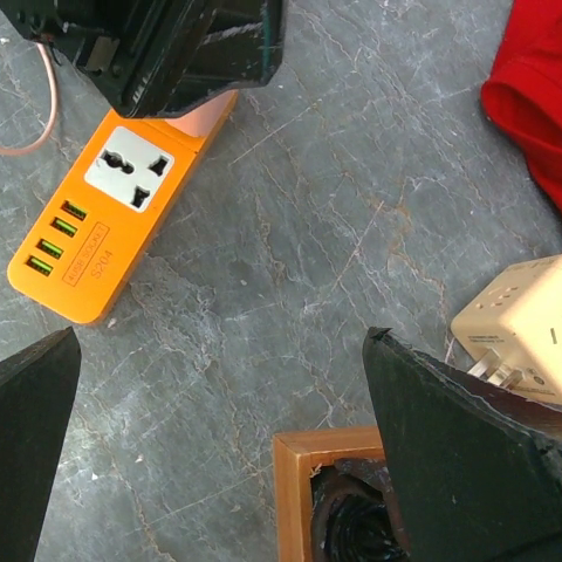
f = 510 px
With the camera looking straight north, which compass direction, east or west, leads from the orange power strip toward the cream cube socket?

east

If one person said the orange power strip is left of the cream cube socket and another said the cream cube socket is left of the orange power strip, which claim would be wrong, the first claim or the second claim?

the second claim

